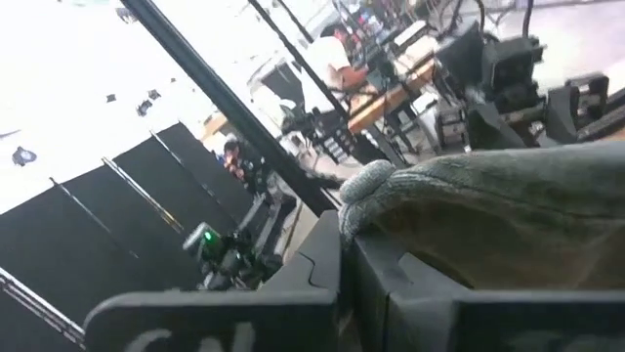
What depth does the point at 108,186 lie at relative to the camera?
2205 millimetres

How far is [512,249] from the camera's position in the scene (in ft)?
0.35

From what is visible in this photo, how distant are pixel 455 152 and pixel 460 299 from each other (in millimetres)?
437

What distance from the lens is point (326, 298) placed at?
0.04 metres

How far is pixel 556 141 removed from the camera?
0.35m

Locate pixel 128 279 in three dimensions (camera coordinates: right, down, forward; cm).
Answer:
(-116.9, 65.7, 201.1)

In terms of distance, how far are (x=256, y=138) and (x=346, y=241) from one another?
56.7 centimetres

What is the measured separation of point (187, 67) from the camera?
57.2cm

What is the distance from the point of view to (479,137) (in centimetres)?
38.6

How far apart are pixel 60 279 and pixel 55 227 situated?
12.10 inches

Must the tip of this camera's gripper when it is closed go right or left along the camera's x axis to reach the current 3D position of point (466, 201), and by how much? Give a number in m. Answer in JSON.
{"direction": "right", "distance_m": 0.037}

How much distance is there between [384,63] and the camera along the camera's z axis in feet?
7.14

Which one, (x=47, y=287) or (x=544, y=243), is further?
(x=47, y=287)

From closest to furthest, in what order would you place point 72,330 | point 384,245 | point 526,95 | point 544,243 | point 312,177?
1. point 384,245
2. point 544,243
3. point 526,95
4. point 312,177
5. point 72,330

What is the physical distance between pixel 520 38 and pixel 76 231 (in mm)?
2302

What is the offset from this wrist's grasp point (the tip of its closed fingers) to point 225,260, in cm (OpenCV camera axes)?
(-20.6, 17.2, 60.8)

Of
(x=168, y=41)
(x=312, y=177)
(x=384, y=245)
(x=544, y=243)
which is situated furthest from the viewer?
(x=312, y=177)

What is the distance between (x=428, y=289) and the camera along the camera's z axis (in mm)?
58

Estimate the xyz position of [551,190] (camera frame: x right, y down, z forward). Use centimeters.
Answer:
(7.2, 0.4, 9.4)

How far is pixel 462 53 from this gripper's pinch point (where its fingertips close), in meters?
0.42

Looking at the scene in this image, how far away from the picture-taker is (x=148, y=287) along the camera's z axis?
2108mm

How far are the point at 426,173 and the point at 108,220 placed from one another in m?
2.44

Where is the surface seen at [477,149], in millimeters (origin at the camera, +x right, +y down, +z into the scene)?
(209, -34, 398)

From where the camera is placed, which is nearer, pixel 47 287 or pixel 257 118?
pixel 257 118

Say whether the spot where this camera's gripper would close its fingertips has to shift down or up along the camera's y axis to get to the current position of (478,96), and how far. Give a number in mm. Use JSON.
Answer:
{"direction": "up", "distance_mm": 124}

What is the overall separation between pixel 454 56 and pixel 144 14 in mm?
511

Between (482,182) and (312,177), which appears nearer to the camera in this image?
(482,182)
